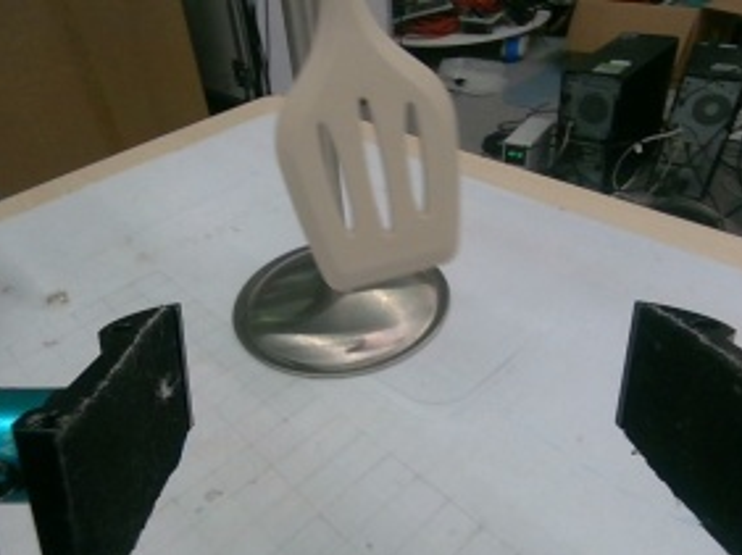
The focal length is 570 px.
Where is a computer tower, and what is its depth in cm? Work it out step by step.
Position in the image: (719, 72)
Edge pixels: (676, 183), (729, 46)
Apparent size = sqrt((729 - 676)^2 + (183 - 46)^2) = 147 px
Real size ≈ 39.1 cm
Distance = focal length * real size / apparent size = 570 * 39.1 / 147 = 151.6 cm
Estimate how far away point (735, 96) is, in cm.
143.3
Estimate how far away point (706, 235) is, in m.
0.437
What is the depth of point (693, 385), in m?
0.081
